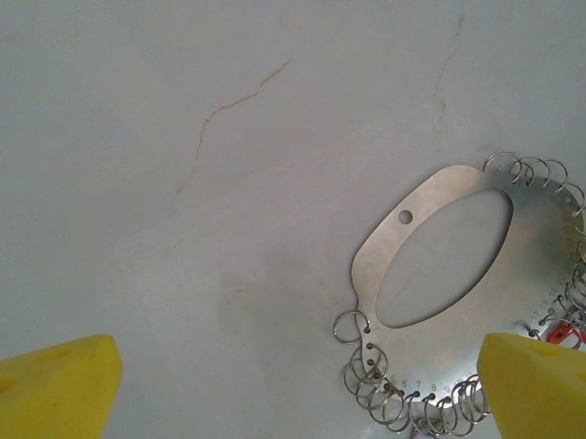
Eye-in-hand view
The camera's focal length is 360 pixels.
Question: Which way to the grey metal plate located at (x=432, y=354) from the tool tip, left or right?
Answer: right

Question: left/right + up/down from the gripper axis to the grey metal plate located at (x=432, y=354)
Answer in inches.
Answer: right by 3.3, down by 4.0

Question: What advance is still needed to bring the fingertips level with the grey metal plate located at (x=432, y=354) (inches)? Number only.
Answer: 3.8

